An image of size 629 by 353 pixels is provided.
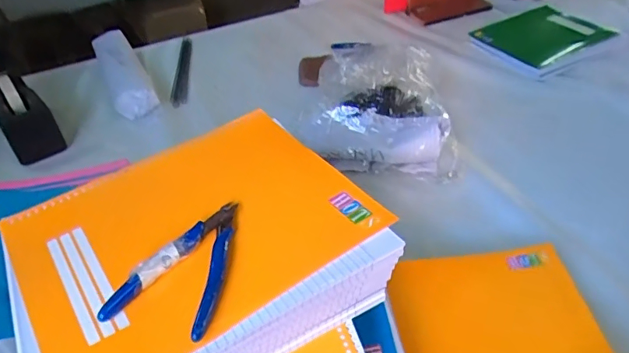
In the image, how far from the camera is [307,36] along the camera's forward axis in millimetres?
1171

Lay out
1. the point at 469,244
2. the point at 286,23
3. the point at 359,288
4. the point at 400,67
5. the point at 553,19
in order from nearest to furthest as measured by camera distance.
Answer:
the point at 359,288 → the point at 469,244 → the point at 400,67 → the point at 553,19 → the point at 286,23

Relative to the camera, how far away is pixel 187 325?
0.983 ft

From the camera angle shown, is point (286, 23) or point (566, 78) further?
point (286, 23)

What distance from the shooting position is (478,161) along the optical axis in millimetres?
771

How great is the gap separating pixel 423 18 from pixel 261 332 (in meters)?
1.035

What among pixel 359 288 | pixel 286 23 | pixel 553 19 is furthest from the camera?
pixel 286 23

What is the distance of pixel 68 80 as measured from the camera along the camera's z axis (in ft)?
3.307

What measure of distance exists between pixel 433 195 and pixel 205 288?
450mm

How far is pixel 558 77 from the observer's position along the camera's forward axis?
93.1 cm

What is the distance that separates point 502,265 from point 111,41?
924mm

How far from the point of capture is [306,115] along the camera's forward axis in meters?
0.774

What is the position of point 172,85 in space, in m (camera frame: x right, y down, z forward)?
(-0.287, -0.185, 0.978)

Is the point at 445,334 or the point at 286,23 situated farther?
the point at 286,23

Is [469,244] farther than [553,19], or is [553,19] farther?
[553,19]

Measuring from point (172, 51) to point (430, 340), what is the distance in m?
0.857

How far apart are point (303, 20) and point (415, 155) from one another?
0.659 meters

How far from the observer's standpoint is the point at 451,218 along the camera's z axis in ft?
2.231

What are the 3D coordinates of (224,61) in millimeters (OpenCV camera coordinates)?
(-198, -253, 1068)

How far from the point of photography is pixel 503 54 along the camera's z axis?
3.191ft

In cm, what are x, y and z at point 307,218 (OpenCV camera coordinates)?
(-0.6, 3.3, 37.9)

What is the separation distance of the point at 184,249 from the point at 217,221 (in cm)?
3.4

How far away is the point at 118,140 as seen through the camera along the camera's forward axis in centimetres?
88.1
